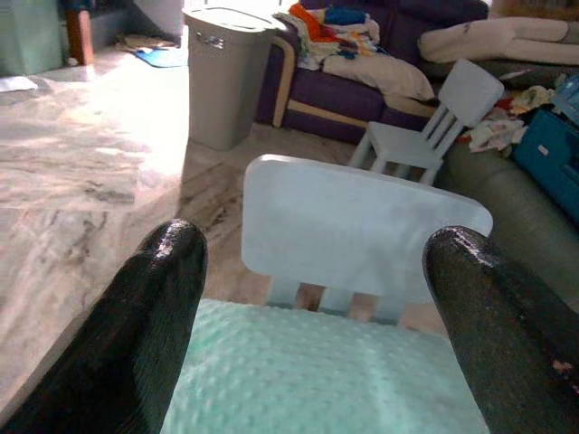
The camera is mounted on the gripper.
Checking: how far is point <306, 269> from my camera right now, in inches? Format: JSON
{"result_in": 22.7}

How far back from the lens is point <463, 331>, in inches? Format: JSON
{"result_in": 3.3}

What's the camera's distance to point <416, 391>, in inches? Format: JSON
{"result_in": 18.4}

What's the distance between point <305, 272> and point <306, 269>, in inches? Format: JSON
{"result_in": 0.2}

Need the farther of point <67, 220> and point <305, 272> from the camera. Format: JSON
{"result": "point <67, 220>"}

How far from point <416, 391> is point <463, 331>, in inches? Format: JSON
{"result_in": 17.6}

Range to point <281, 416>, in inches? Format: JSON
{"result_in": 16.6}

